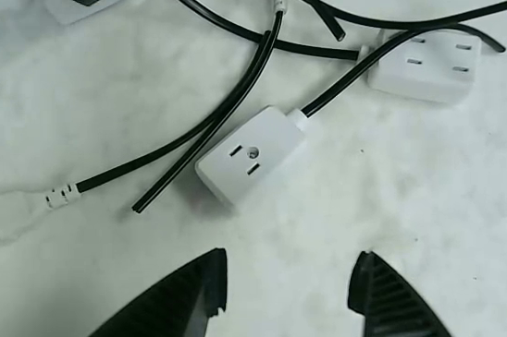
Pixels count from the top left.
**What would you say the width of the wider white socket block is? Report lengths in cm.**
4.2cm

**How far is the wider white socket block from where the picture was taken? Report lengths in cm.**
19.9cm

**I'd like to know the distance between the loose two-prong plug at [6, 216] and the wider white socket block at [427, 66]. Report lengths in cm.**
21.0cm

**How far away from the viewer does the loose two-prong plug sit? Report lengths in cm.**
19.5cm

